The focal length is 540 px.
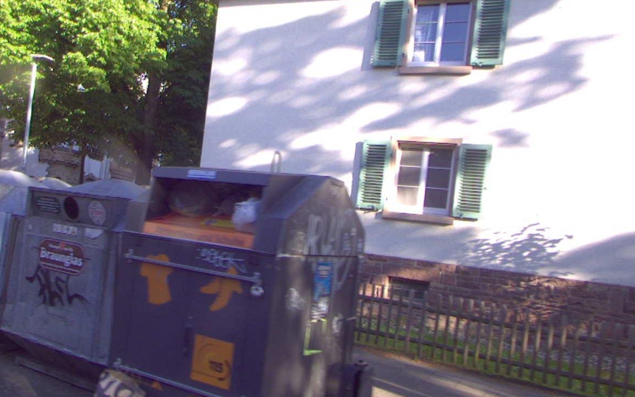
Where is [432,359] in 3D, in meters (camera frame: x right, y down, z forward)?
(1.51, 2.06, 7.29)

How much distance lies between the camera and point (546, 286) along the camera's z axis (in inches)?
396

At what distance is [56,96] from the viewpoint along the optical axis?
15865 millimetres

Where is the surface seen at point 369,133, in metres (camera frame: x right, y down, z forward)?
(1.03, -1.26, 11.27)

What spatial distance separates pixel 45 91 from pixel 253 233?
1640 cm

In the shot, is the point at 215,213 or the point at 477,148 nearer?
the point at 215,213

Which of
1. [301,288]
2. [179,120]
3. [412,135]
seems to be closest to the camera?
[301,288]

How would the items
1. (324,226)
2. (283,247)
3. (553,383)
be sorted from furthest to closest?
(553,383)
(324,226)
(283,247)

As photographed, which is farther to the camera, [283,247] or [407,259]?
[407,259]

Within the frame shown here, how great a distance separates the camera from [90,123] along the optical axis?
16136 millimetres

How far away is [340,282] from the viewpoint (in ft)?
13.3

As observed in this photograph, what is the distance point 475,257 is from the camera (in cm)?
1048

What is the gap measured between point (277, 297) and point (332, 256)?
0.89m

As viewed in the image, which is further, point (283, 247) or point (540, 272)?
point (540, 272)

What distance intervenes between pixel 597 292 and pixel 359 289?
23.3 feet

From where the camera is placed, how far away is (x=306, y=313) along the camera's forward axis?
11.4ft

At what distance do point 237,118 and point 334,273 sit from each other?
8.84 meters

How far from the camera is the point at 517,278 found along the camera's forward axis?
1021cm

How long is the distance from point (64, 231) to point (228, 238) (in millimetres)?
1675

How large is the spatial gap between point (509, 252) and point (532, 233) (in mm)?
502

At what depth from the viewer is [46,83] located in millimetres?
16026

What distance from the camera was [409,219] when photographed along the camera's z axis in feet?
35.5

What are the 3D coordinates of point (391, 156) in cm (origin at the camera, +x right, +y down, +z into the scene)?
(144, -78, 1107)
